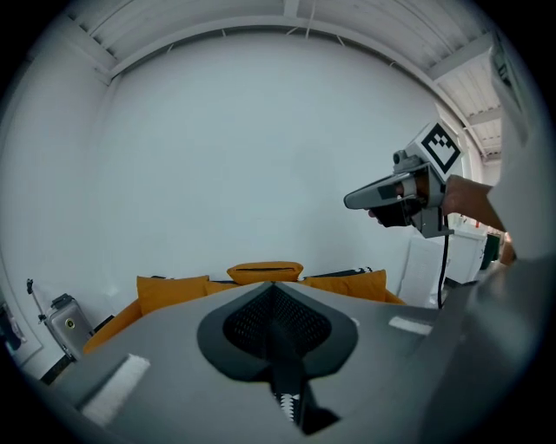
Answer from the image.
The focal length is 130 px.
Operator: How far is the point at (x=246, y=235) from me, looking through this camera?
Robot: 73.4 centimetres, roughly.
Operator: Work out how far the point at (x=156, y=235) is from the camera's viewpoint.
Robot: Around 69.1 centimetres.
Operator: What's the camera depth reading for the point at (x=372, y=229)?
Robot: About 78.1 centimetres.
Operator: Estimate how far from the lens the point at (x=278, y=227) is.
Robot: Estimated at 74.0 centimetres.
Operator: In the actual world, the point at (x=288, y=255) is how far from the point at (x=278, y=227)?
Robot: 18.0 centimetres or so.
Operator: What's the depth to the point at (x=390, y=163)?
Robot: I'd estimate 73.4 centimetres.
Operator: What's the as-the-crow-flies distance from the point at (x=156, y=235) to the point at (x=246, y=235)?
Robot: Looks like 62.9 centimetres.
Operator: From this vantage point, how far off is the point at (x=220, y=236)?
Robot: I'd estimate 72.5 centimetres.
